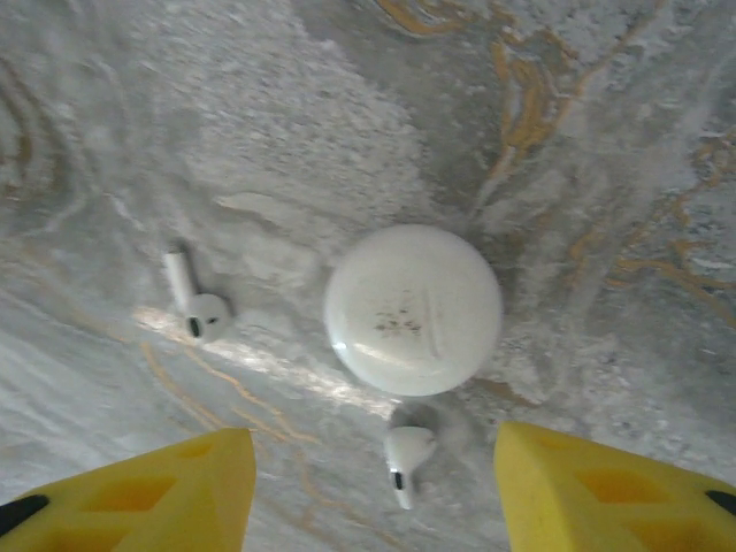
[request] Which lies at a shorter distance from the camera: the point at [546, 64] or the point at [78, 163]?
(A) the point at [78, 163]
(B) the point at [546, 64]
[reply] B
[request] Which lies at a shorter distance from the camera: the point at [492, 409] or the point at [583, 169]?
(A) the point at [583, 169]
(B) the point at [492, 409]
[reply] A
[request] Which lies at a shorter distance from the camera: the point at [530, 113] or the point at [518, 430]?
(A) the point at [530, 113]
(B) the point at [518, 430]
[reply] B
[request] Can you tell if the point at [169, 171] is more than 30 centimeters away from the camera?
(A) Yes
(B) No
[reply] B
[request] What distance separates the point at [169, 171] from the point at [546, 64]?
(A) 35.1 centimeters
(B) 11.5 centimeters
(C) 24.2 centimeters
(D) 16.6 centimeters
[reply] B
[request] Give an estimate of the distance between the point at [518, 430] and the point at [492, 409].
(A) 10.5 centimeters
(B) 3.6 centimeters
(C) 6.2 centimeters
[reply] C
